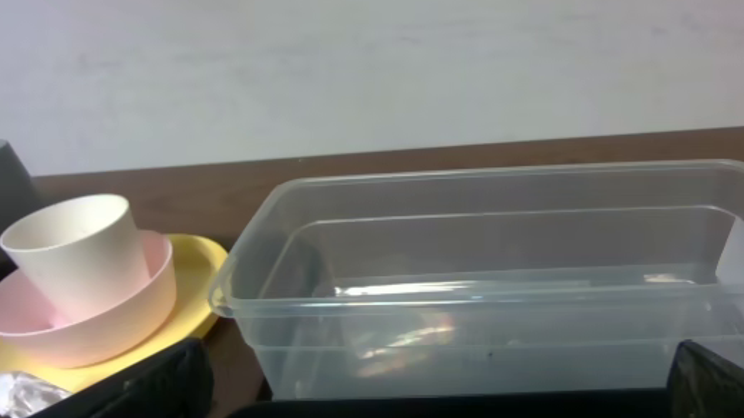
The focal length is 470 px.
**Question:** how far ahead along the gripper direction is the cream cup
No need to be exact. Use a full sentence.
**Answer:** The fingertips would draw even with the cream cup after a forward move of 182 mm.

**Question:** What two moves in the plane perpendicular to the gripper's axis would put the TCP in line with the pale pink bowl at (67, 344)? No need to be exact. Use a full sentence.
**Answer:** To center the pale pink bowl at (67, 344) on the tool axis, the gripper moves 233 mm to the left and 127 mm down.

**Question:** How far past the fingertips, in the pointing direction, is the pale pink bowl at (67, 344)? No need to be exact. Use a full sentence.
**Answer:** Ignoring sideways offset, the pale pink bowl is ahead of the fingertips along the gripper's pointing direction by 157 mm.

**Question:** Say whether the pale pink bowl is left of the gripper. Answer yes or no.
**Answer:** yes

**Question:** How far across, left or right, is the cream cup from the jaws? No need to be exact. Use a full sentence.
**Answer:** To line the gripper up with the cream cup, it needs to move 228 mm to the left.

